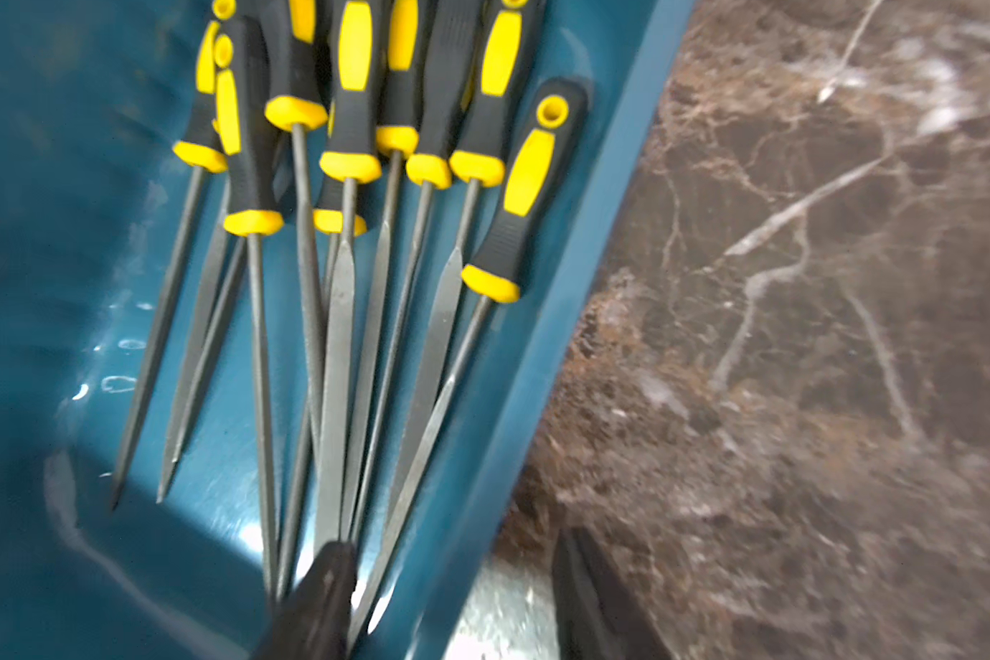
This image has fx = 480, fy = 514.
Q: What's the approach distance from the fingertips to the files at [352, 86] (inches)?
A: 3.4 inches forward.
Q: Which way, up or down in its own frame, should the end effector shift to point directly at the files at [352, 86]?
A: Shift up.
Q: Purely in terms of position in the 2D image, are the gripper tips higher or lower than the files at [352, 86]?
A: In the 2D image, the gripper tips appear lower than the files at [352, 86].
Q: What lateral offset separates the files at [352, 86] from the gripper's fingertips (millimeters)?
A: From here, 30 millimeters left.
